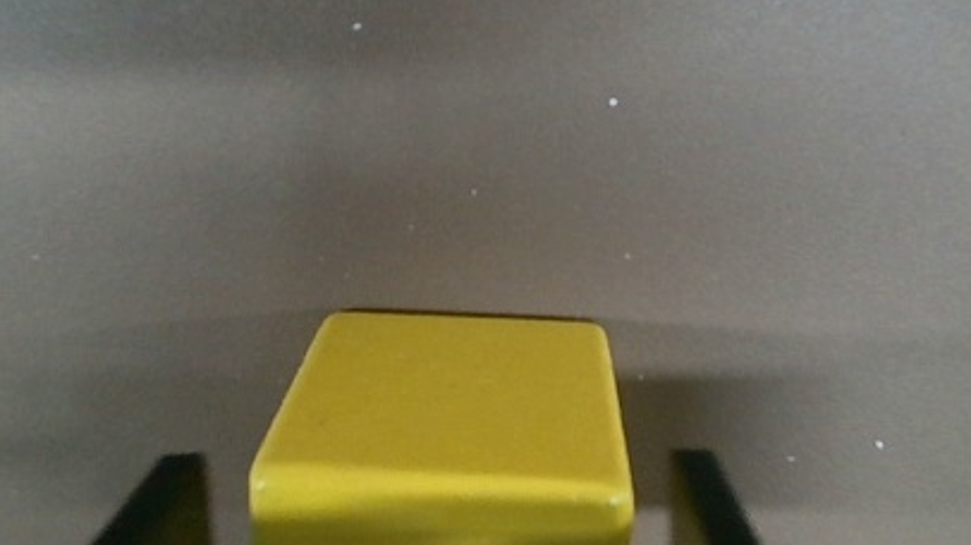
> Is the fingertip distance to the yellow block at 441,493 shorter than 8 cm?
Yes.
